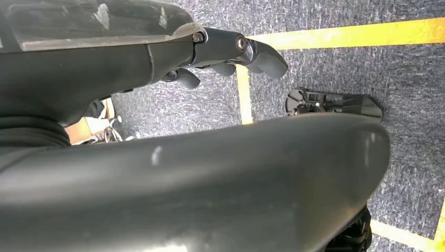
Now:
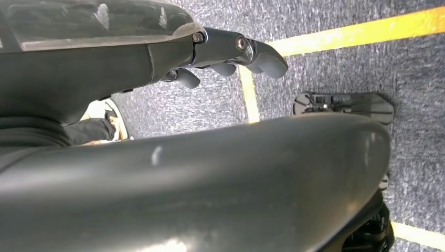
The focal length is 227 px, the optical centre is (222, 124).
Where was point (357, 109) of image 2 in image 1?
[347, 110]
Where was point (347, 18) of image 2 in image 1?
[348, 18]
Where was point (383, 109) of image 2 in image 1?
[372, 113]
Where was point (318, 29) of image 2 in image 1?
[319, 26]
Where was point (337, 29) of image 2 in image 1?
[337, 28]
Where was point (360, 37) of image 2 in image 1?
[359, 38]
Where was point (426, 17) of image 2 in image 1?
[425, 26]
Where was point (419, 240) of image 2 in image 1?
[389, 236]
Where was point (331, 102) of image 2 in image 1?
[323, 101]
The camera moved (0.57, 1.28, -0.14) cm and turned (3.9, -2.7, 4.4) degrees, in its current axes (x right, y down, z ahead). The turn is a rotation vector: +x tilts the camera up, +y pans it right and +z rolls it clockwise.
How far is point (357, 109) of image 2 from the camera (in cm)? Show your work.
In image 1: (347, 110)
Lens distortion: small
Corrected for the turn = (347, 110) rotated by (-3.9, 2.7, -4.4) degrees = (360, 115)
Parallax in y = 115 - 109 = 6 px, too small to triangulate
Estimated depth ≈ 49.7 cm
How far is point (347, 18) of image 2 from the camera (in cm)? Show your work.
In image 1: (348, 18)
Lens distortion: small
Corrected for the turn = (348, 18) rotated by (-3.9, 2.7, -4.4) degrees = (350, 24)
Parallax in y = 24 - 18 = 6 px, too small to triangulate
Estimated depth ≈ 46.0 cm
